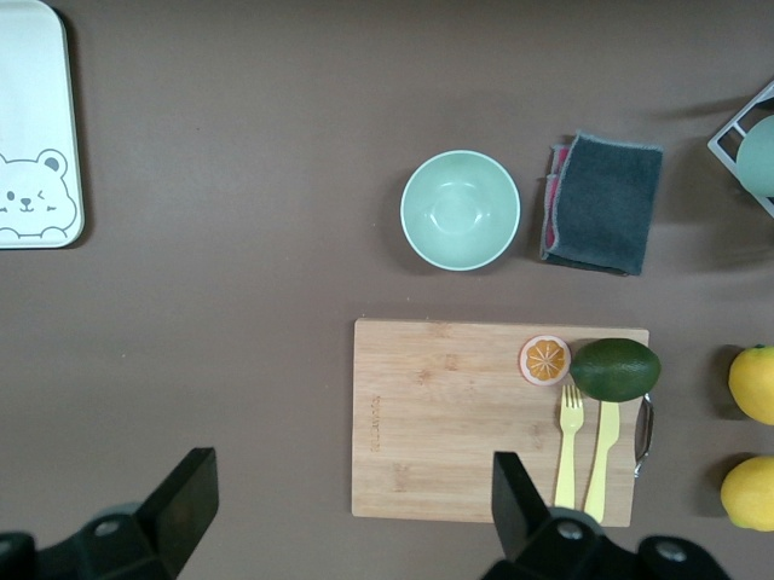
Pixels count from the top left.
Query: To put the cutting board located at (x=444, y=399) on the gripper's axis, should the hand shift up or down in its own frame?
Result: down
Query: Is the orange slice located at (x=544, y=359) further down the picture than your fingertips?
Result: no
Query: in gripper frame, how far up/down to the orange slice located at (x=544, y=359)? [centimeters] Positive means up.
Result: -5.6
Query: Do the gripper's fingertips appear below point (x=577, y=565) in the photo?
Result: no
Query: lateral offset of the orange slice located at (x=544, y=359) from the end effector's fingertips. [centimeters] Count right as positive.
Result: 18.6
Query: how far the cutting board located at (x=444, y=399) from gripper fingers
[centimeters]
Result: 38.2
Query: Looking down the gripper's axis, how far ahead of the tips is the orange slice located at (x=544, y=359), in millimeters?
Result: 350
